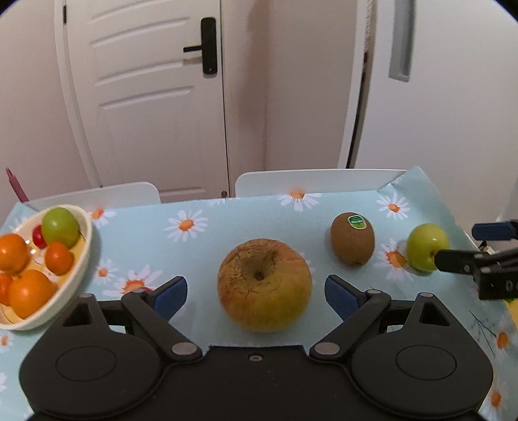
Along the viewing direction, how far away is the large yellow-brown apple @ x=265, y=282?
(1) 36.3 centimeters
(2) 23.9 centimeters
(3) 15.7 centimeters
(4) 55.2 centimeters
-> (3) 15.7 centimeters
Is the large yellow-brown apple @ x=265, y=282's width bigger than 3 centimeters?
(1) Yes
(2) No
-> (1) Yes
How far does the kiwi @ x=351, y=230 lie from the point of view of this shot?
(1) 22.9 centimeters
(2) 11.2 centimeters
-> (1) 22.9 centimeters
